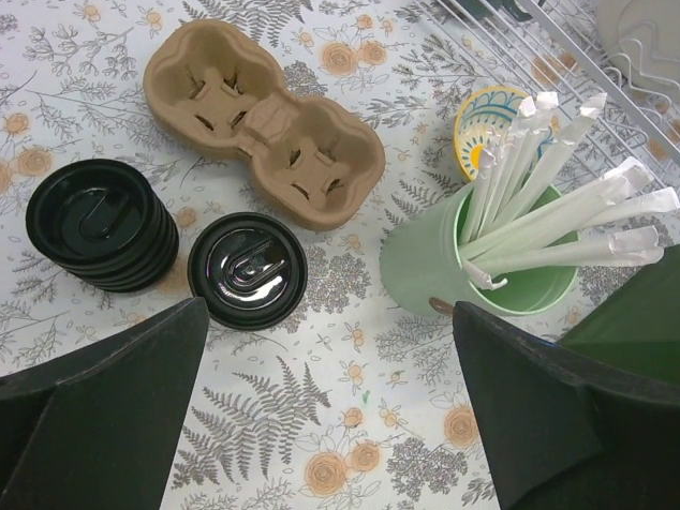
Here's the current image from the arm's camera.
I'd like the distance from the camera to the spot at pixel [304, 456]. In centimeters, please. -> 39.2
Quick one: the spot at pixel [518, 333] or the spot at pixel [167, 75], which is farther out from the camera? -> spot at pixel [167, 75]
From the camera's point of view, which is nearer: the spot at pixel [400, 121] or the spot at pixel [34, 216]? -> spot at pixel [34, 216]
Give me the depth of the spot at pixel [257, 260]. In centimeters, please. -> 30.6
